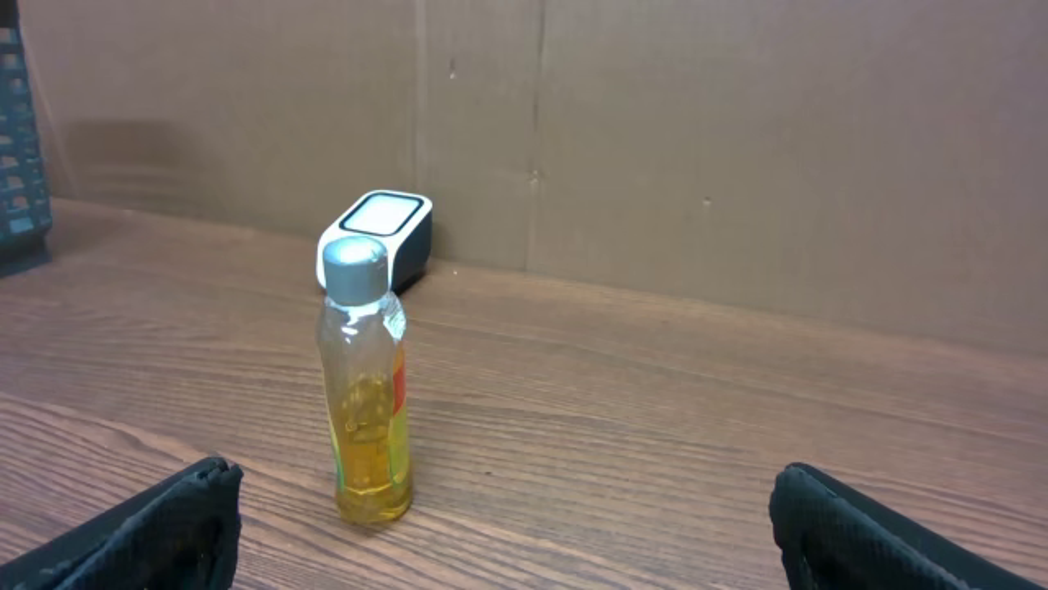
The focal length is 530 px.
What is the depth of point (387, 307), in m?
0.270
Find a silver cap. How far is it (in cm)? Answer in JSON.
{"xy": [354, 254], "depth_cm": 25.4}
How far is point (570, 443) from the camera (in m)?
0.381
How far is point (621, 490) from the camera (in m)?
0.343
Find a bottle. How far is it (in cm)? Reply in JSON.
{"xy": [362, 325], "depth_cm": 26.3}
